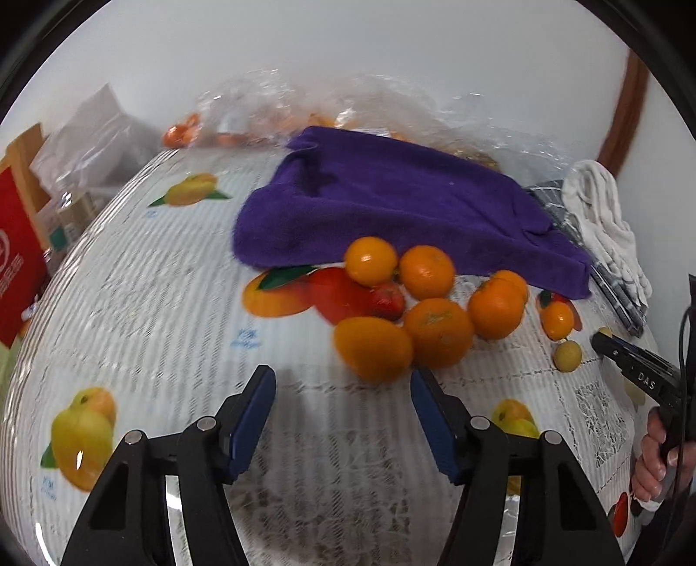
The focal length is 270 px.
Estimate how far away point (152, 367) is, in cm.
11.5
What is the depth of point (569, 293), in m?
0.221
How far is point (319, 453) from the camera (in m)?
0.108
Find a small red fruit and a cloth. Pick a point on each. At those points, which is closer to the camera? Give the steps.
Small red fruit: pixel (387, 305), depth ≈ 15.3 cm
Cloth: pixel (342, 187), depth ≈ 24.9 cm
Depths: 15.3 < 24.9
Answer: small red fruit
